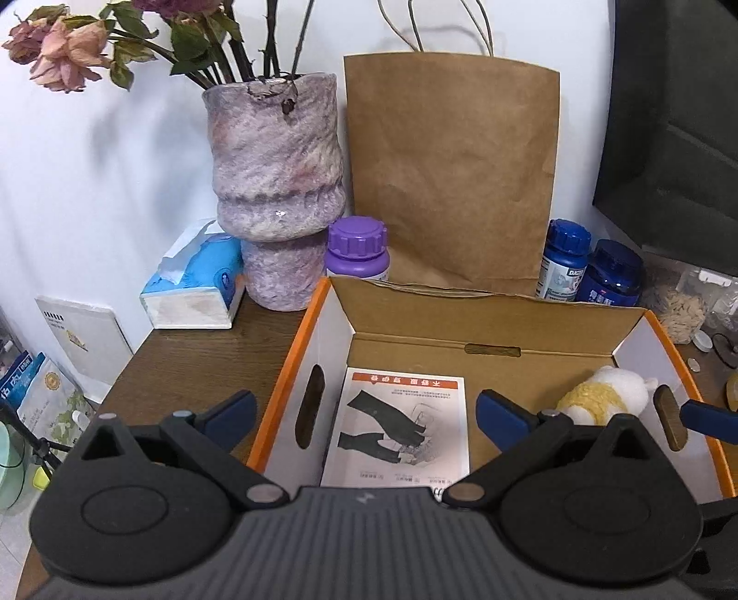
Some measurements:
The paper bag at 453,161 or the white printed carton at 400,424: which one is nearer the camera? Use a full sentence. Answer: Comparing how far the paper bag at 453,161 and the white printed carton at 400,424 are from the camera, the nearer is the white printed carton.
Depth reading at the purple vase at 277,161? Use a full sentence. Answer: The purple vase at 277,161 is at a depth of 257 mm.
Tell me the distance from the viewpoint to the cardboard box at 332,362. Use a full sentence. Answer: The camera is separated from the cardboard box at 332,362 by 277 mm.
